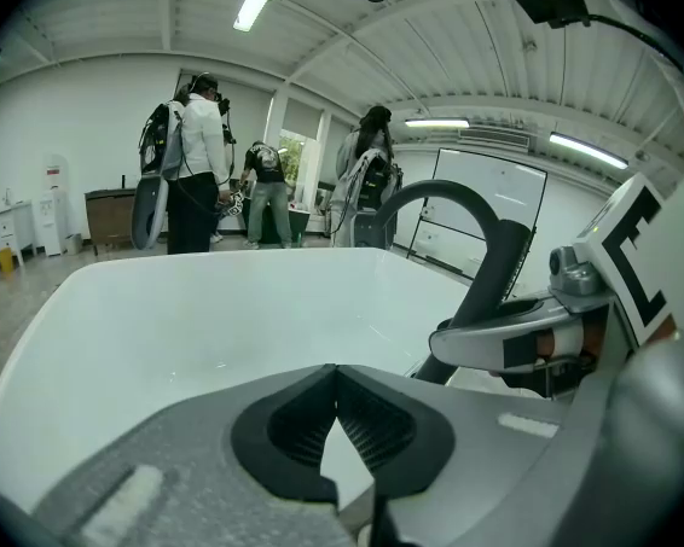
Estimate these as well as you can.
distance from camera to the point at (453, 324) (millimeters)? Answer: 133 mm
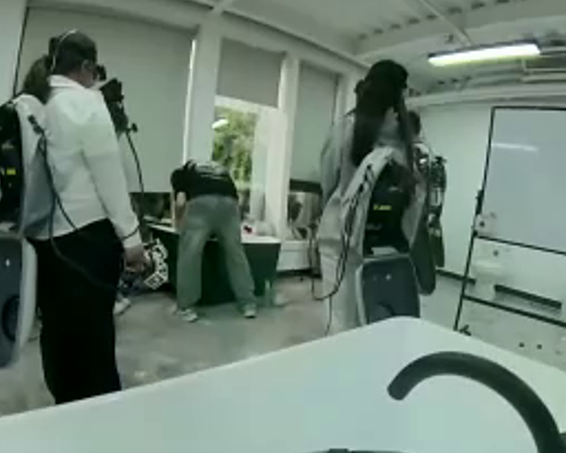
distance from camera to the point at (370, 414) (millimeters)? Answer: 960 mm
